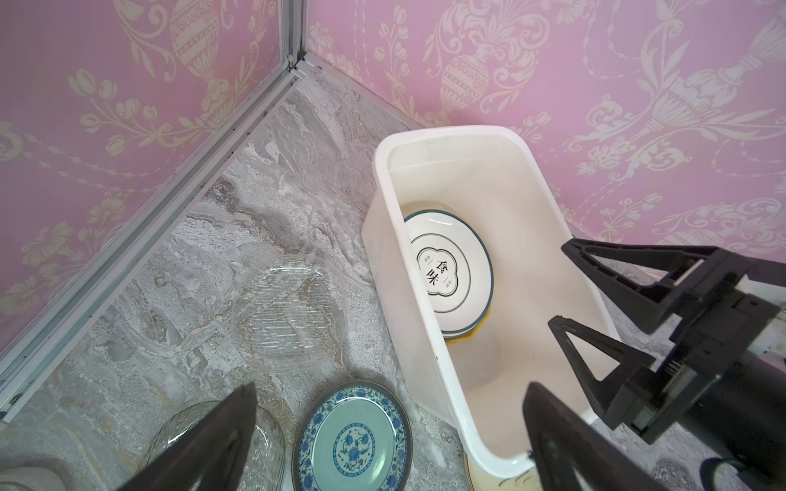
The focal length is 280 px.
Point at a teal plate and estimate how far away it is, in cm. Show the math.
Location: (353, 449)
Endpoints: (297, 435), (410, 435)
Size in the image = 410 - 297 = 113 px
Physical size ≈ 14.6 cm
Distance = focal length × physical size / size in the image = 280 × 14.6 / 113 = 36.2 cm
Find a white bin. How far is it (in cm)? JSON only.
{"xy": [468, 171], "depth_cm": 41.9}
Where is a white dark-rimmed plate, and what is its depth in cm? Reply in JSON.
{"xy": [454, 263], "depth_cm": 44.0}
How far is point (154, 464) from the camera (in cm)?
6.3
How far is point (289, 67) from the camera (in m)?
0.552
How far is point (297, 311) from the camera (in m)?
0.388
